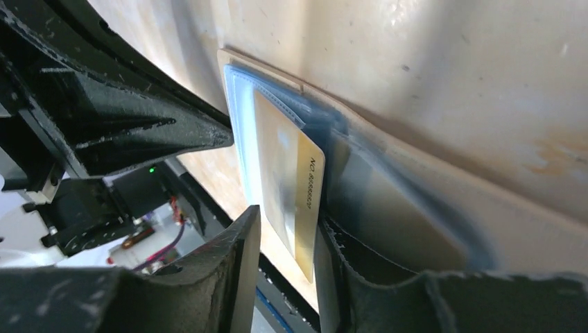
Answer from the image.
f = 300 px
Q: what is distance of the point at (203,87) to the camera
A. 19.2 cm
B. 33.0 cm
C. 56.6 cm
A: A.
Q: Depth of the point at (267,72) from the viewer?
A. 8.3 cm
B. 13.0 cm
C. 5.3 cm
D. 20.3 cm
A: B.
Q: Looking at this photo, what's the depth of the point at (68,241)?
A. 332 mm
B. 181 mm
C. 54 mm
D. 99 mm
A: A.
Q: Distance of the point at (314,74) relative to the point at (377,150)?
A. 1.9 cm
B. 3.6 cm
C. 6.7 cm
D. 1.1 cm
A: B.
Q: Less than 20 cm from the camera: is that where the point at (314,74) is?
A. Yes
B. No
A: A.
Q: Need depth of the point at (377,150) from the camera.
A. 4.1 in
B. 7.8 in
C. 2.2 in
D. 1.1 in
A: A.
